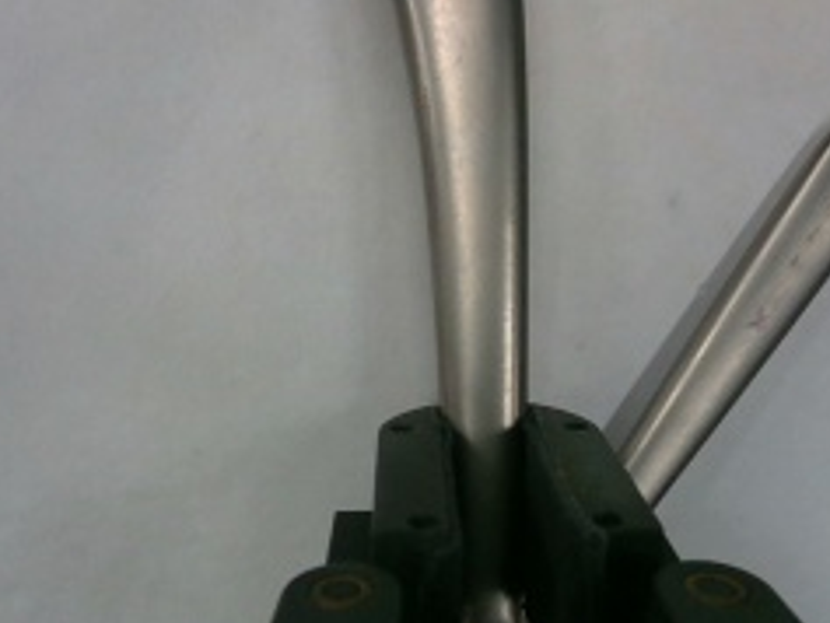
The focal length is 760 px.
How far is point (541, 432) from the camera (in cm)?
9.3
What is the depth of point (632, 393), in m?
0.117
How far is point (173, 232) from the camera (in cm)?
10.9
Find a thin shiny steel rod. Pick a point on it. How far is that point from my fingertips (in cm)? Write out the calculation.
Where the fingertips would meet: pixel (485, 467), depth ≈ 11.4 cm
Thin shiny steel rod: pixel (824, 201), depth ≈ 11.6 cm
Forward = object depth − fingertip depth = 11.6 − 11.4 = 0.2 cm
Right of the fingertips ≈ 5.2 cm
Down from the fingertips ≈ -4.1 cm
Distance = √(forward² + right² + down²) = √(0.2² + 5.2² + (-4.1)²) = 6.6 cm
